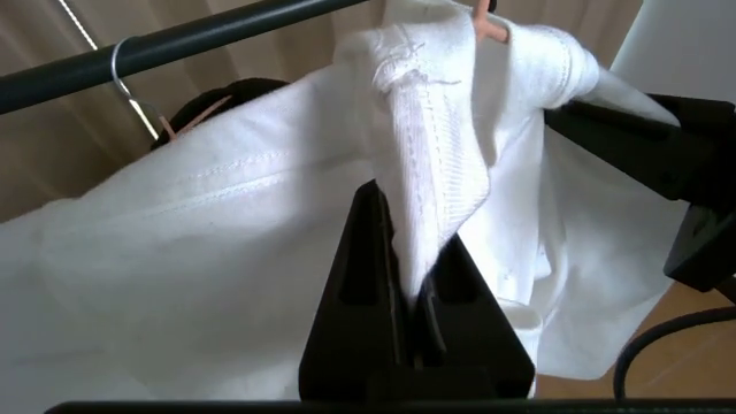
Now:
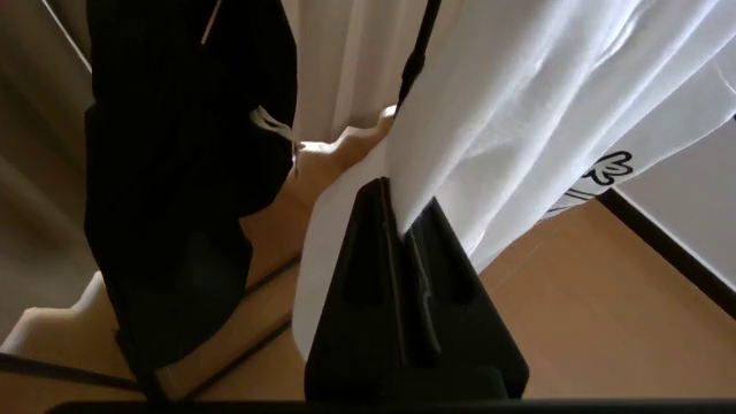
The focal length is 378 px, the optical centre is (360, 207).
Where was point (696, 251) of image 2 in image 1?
out of view
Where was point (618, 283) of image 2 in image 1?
out of view
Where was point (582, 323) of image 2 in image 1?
out of view
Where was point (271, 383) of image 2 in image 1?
out of view
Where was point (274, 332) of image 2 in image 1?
out of view
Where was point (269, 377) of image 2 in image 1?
out of view
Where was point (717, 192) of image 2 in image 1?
out of view
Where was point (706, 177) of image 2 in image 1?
out of view
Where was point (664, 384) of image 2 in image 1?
out of view
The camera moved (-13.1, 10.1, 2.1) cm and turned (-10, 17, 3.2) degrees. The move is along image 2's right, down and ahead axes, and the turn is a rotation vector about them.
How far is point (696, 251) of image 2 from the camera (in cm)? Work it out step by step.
Match in image 1: out of view, so can't triangulate
Estimated depth ~ 126.9 cm
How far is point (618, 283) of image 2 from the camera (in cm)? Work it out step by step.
Match in image 1: out of view, so can't triangulate
Estimated depth ~ 131.5 cm
